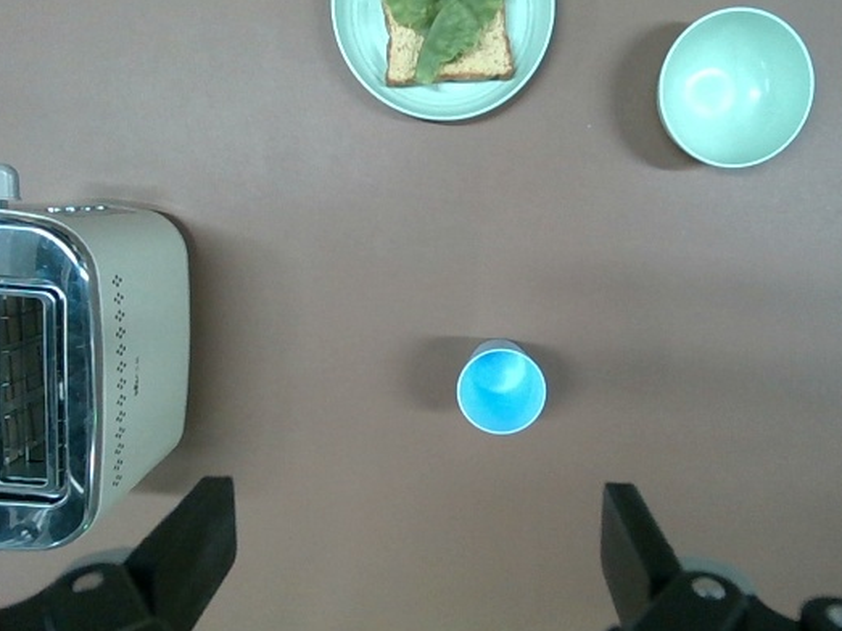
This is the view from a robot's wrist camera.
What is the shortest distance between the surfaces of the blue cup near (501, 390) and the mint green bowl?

23.7 cm

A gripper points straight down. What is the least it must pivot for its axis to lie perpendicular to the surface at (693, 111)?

5 deg

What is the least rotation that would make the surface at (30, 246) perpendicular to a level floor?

88 deg

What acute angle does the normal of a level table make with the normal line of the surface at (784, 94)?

42 deg

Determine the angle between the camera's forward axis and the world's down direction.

12 deg

